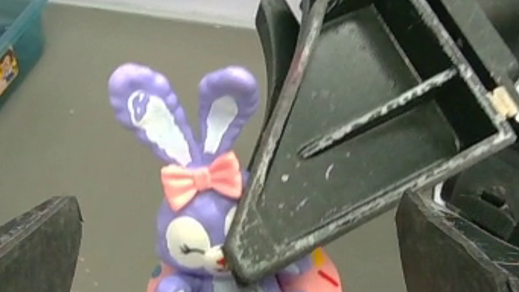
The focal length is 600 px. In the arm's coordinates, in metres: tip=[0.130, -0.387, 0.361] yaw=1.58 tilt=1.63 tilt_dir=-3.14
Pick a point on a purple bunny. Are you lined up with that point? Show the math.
Purple bunny: pixel (204, 178)
Spot straight below the gripper: (238, 229)
Error right in the picture: about -0.009 m
Error up in the picture: about 0.013 m
Picture right, in the arm's axes = (cos(yaw), sin(yaw)) = (cos(1.58), sin(1.58)) = (-0.009, 1.000)
Picture up, in the arm's axes = (-sin(yaw), cos(yaw)) = (-1.000, -0.009)
Move = error right * picture right + error up * picture up = -0.009 * (-0.009, 1.000) + 0.013 * (-1.000, -0.009) = (-0.013, -0.009) m
New position = tip + move = (0.130, -0.387) + (-0.013, -0.009) = (0.117, -0.396) m
Distance to move = sqrt((-0.013)^2 + (-0.009)^2) = 0.016 m
Lined up (within 0.02 m)? 0.016 < 0.02, so yes
